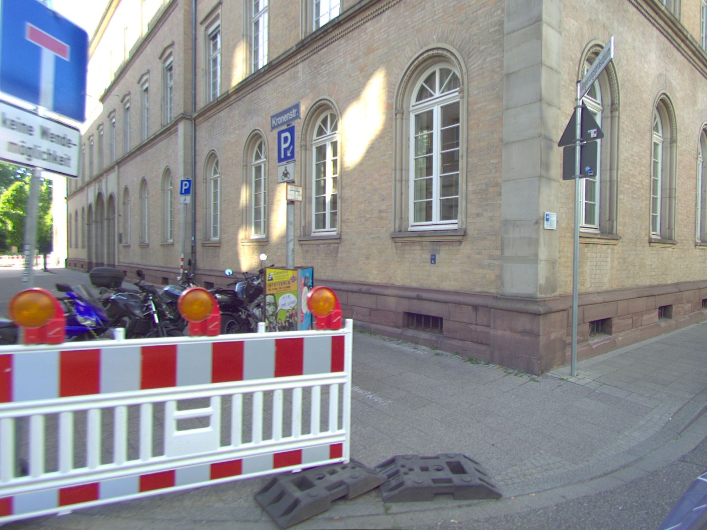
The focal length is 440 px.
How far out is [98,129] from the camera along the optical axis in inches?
115

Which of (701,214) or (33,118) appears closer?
(33,118)

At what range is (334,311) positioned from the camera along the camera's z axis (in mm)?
8885

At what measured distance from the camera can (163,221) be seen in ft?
56.0

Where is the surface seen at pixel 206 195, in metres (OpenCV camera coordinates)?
(-4.86, -2.22, 14.53)

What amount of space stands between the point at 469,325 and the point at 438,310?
59 centimetres

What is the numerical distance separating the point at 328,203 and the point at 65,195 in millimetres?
36891

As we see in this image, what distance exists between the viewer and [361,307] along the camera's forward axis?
324 inches

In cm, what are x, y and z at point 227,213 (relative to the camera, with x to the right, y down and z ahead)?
(-372, -149, 1303)

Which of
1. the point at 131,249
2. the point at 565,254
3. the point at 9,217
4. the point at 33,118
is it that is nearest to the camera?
the point at 33,118

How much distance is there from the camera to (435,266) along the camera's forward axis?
694cm

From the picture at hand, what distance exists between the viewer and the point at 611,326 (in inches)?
276

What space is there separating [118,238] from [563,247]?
22.5m

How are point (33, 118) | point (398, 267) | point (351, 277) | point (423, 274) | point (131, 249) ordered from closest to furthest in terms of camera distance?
point (33, 118) → point (423, 274) → point (398, 267) → point (351, 277) → point (131, 249)

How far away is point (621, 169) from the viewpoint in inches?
281

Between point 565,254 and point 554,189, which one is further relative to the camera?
point 565,254

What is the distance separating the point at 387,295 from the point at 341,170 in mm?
2706

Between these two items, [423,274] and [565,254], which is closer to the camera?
[565,254]

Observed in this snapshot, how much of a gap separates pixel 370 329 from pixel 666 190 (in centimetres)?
692

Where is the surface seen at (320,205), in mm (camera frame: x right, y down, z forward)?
(-752, -1314, 10065)

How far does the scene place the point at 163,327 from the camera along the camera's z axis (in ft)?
18.7

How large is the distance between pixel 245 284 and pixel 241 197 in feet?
20.6

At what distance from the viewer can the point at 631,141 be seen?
7.37 meters
